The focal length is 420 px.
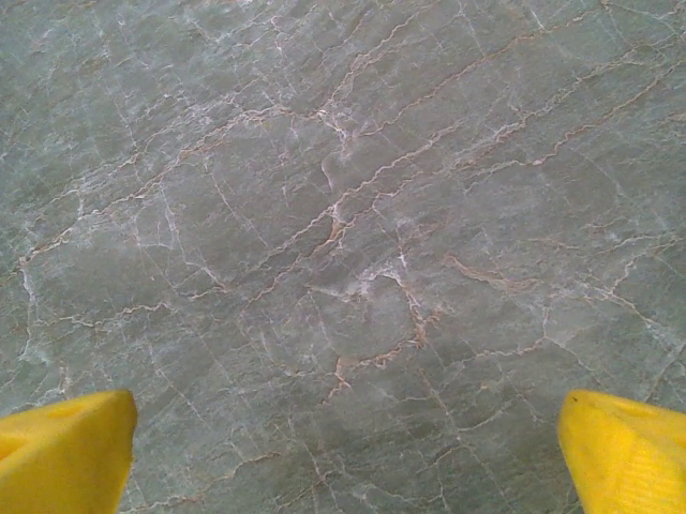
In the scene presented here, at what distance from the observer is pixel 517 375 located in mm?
133

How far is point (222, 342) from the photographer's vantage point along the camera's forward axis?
0.505 feet

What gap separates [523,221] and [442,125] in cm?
4.9

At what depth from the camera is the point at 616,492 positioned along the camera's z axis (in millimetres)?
75

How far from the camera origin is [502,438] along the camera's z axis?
0.13m

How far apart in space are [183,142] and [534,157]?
0.473 feet

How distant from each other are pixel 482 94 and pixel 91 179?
172 millimetres

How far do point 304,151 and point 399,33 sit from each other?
0.07m

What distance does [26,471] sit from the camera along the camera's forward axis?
0.209 feet

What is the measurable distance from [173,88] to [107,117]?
1.36 inches

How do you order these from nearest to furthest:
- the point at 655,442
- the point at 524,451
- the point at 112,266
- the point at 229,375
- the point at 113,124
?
the point at 655,442 → the point at 524,451 → the point at 229,375 → the point at 112,266 → the point at 113,124

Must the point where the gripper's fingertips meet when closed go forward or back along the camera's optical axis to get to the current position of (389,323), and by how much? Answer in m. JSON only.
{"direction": "forward", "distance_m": 0.051}

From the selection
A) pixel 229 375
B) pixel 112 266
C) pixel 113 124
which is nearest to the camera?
pixel 229 375

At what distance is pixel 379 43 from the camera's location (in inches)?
7.05

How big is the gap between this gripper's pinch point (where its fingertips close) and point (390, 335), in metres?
0.05

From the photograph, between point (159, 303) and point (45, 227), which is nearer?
point (159, 303)

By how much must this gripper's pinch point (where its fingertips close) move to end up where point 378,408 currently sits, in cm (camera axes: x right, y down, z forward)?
(1.0, 1.6, 4.4)

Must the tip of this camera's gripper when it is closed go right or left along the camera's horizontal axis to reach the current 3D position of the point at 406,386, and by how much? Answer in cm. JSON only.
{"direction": "right", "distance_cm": 1.9}

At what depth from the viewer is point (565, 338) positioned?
13.3 centimetres

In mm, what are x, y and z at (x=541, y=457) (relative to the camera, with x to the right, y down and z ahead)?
(59, 62, 125)

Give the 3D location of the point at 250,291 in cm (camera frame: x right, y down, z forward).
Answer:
(-3.6, 1.4, 15.8)

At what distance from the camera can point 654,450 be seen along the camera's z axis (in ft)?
0.22

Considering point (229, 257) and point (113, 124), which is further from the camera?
point (113, 124)

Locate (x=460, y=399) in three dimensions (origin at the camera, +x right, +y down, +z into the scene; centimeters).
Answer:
(3.6, 4.7, 13.4)

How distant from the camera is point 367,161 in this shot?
164 millimetres

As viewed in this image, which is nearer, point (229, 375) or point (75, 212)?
point (229, 375)

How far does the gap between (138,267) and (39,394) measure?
0.06 m
